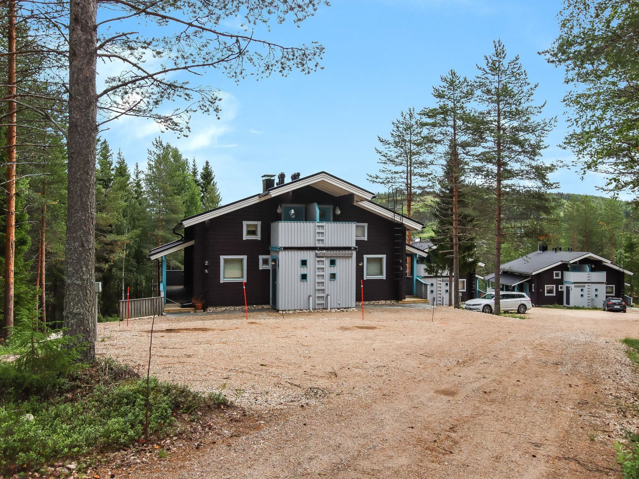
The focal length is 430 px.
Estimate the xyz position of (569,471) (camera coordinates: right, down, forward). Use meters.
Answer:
(2.80, 2.60, 4.87)

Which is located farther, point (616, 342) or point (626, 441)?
point (616, 342)

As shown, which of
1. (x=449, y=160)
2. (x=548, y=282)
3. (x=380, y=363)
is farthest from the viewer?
(x=548, y=282)

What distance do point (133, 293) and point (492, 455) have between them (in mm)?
41058

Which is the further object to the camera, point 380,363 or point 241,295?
point 241,295

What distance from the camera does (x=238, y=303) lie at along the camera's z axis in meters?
20.1

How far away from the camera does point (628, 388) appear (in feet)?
27.2

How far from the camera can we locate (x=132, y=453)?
16.5ft

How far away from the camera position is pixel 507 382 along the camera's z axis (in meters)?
8.45

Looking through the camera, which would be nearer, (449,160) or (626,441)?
(626,441)

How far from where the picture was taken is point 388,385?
8.01 metres

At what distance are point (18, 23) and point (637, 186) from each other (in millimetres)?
16679

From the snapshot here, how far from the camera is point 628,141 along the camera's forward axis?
1048cm

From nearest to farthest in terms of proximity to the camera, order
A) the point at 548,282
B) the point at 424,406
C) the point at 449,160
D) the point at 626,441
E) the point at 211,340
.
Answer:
1. the point at 626,441
2. the point at 424,406
3. the point at 211,340
4. the point at 449,160
5. the point at 548,282

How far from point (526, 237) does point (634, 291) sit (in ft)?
153

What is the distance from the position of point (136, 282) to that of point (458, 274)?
28.5 metres

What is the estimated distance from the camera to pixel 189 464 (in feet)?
15.9

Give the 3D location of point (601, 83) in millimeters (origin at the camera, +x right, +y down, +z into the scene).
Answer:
(7322, -4048, 11273)

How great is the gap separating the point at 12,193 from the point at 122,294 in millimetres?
23715

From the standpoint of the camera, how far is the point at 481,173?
86.6 ft

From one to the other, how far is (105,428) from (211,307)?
14601mm

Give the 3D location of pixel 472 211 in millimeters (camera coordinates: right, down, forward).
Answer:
(9346, -1721, 26453)

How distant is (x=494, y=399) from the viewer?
7.34 metres
